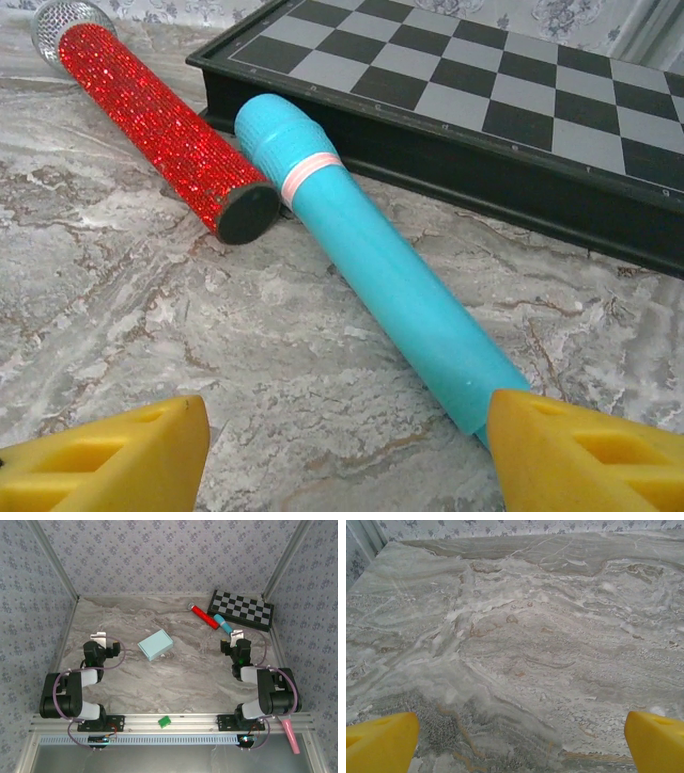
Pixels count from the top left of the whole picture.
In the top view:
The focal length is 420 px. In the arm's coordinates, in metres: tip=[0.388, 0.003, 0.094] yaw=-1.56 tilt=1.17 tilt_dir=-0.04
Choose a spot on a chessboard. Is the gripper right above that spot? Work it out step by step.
Chessboard: at (481, 96)
Where the gripper would land: (328, 493)
Gap right in the image ≈ 0.090 m
Gap up in the image ≈ 0.211 m
Image right, in the arm's axes = (cos(yaw), sin(yaw)) = (cos(-1.56), sin(-1.56)) = (0.011, -1.000)
Image up, in the arm's axes = (-sin(yaw), cos(yaw)) = (1.000, 0.011)
Move = gap right · image right + gap up · image up = 0.090 · (0.011, -1.000) + 0.211 · (1.000, 0.011) = (0.212, -0.088) m
New position = tip + move = (0.388, 0.003) + (0.212, -0.088) = (0.600, -0.085) m
Length of the move = √(0.212² + (-0.088)²) = 0.230 m
Lined up (within 0.02 m)? 0.230 ≥ 0.02, so no
